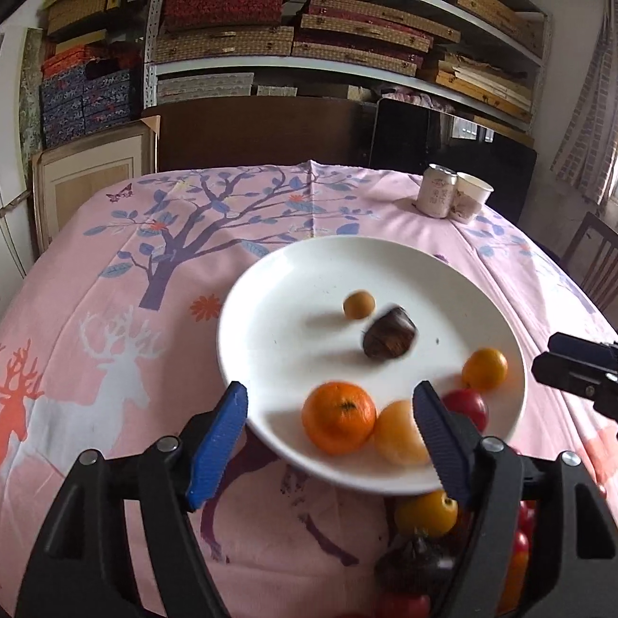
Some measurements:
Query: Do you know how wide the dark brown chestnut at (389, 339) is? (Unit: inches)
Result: Somewhere near 1.7 in.
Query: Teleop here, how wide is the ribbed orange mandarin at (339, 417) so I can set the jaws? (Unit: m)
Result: I'd say 0.044 m.
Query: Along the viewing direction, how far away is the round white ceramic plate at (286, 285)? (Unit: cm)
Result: Looks like 26.9 cm.
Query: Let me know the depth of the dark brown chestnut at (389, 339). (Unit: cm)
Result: I'd estimate 21.6 cm.
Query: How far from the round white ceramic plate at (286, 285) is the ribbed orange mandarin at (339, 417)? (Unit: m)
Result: Around 0.149 m.
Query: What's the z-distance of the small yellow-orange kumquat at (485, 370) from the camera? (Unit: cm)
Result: Looks like 20.3 cm.
